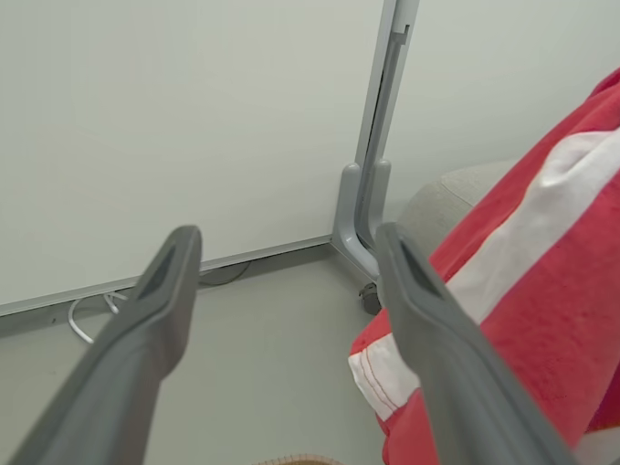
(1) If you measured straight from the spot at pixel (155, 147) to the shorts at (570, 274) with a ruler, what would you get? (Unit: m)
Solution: 0.622 m.
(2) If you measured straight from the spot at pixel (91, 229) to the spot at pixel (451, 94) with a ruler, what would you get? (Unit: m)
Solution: 0.727 m.
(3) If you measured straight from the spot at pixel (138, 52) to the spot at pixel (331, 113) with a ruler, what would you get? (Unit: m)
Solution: 0.343 m.
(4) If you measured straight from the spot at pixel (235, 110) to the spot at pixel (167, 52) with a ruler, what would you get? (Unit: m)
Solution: 0.137 m.
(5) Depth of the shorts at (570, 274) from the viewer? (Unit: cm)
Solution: 15.6 cm.
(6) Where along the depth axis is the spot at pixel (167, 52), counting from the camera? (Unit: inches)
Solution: 23.7 in.
